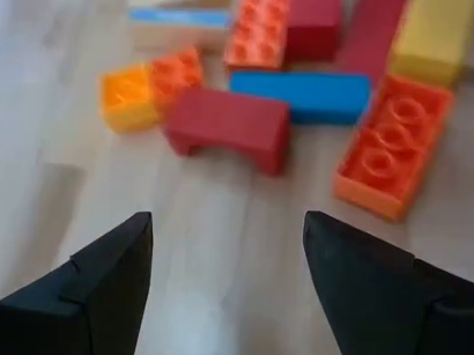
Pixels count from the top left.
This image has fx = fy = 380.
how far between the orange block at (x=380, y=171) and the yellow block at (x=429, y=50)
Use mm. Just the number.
66

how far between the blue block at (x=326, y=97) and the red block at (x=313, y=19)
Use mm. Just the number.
46

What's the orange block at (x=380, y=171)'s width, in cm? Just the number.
3.3

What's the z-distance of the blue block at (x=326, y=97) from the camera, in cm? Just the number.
19.8

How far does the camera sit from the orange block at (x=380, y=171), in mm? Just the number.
170

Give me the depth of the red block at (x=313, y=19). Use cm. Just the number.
20.7

